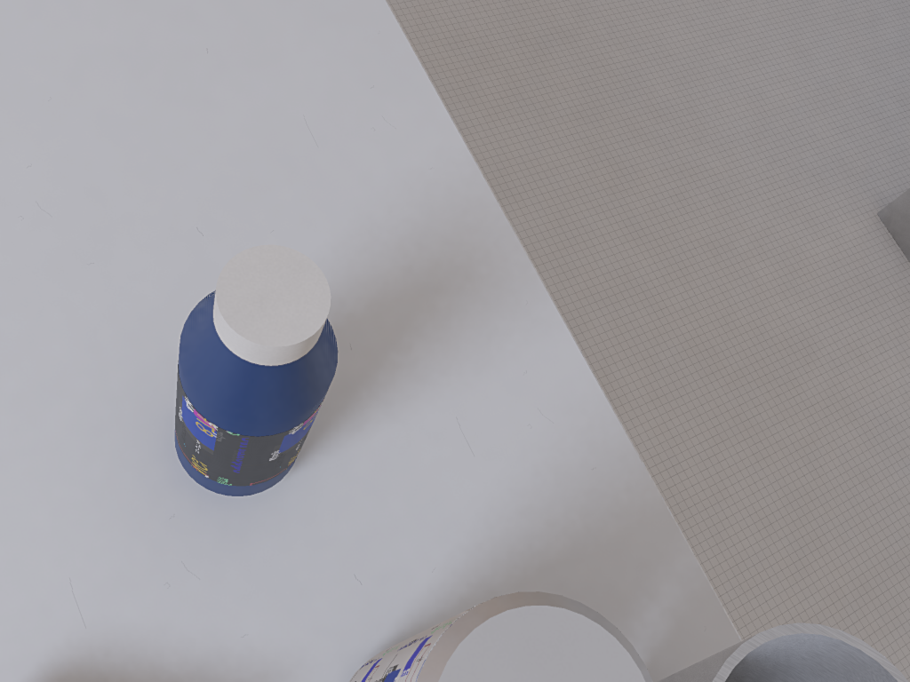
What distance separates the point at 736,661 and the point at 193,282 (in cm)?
24.2

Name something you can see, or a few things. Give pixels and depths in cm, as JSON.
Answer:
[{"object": "bottle", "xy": [253, 370], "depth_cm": 25.3}]

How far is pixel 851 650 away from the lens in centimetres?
27.9

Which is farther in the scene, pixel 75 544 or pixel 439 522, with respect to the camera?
pixel 439 522

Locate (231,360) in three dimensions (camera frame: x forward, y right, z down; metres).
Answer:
(0.253, -0.061, 0.005)

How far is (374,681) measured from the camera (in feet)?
0.889

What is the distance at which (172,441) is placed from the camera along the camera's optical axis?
34.3cm

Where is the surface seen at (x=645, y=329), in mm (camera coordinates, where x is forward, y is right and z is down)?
(1400, 289, -18)

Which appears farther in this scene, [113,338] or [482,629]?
[113,338]

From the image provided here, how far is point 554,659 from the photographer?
22.6 centimetres

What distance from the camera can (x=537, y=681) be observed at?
0.223 metres

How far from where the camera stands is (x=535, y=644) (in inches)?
8.91

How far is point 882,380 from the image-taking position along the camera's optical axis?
1493mm

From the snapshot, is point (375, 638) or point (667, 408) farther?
point (667, 408)

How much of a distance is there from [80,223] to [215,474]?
4.85 inches

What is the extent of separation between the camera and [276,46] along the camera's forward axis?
16.88 inches

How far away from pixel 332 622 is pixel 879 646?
1.201 m

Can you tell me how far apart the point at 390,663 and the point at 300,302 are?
10.7 centimetres
